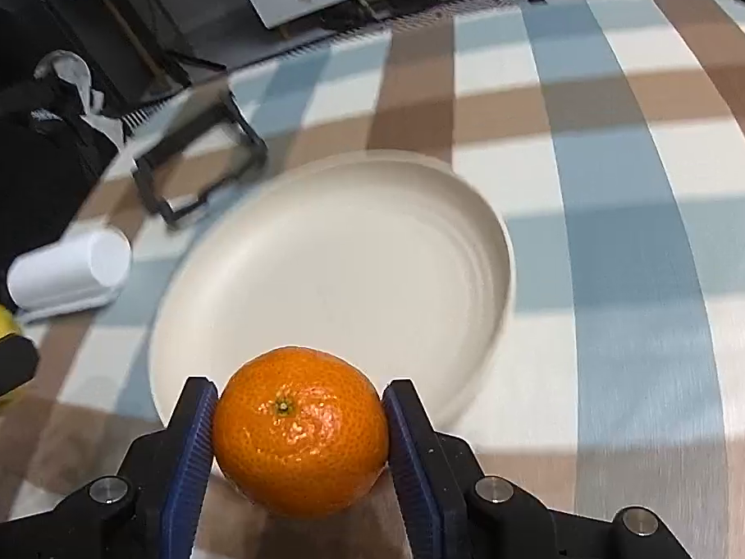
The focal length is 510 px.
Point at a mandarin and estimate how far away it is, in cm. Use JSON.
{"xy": [301, 431], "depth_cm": 11.2}
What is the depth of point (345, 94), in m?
0.446
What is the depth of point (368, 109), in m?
0.413
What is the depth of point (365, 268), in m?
0.294
